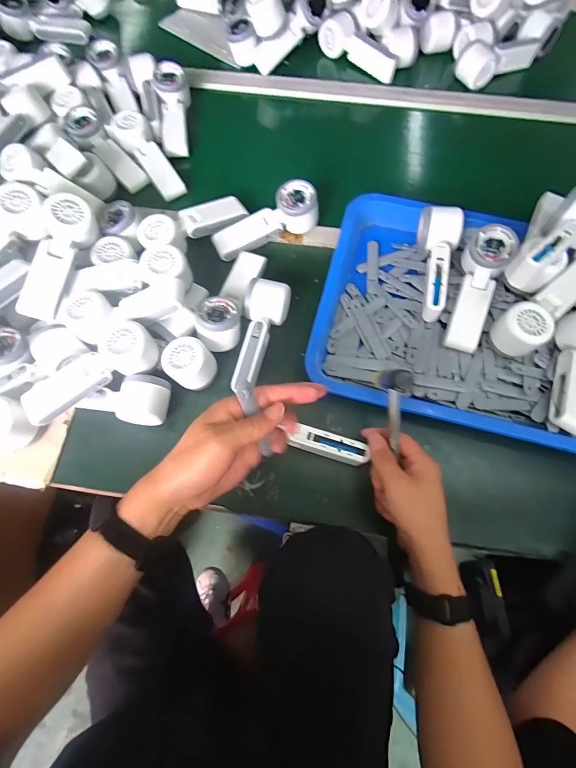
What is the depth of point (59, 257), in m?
0.456
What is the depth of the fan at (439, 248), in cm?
50.8
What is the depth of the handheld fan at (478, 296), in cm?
49.9
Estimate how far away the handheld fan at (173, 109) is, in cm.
63.5
